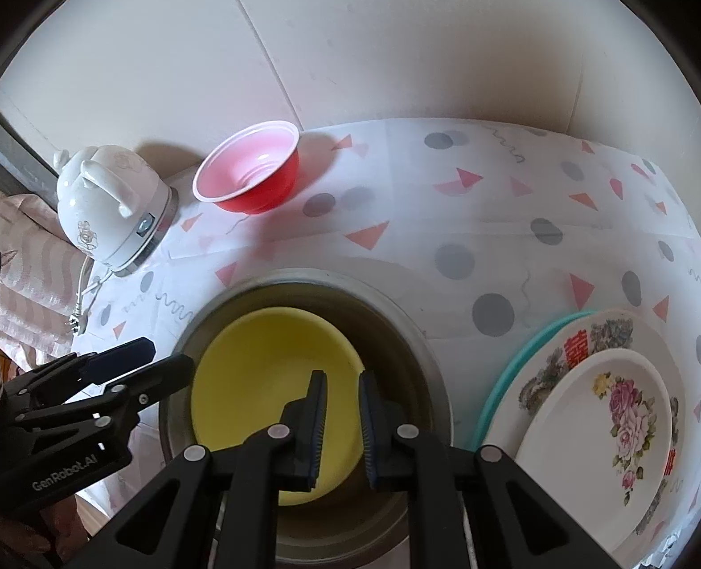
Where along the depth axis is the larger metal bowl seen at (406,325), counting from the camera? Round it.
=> Roughly 5 inches.
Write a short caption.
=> A robot gripper reaches over bowls and plates on a patterned tablecloth.
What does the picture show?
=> A black gripper is above a yellow bowl inside a metal basin, with a white kettle, a red bowl and stacked plates on a table covered by a patterned cloth.
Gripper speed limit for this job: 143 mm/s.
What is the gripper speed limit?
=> 143 mm/s
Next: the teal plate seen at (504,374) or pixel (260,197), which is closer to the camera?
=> the teal plate seen at (504,374)
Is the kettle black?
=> No, the kettle is white.
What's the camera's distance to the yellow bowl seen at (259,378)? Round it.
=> I'd say 6 inches.
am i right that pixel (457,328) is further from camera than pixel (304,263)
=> no
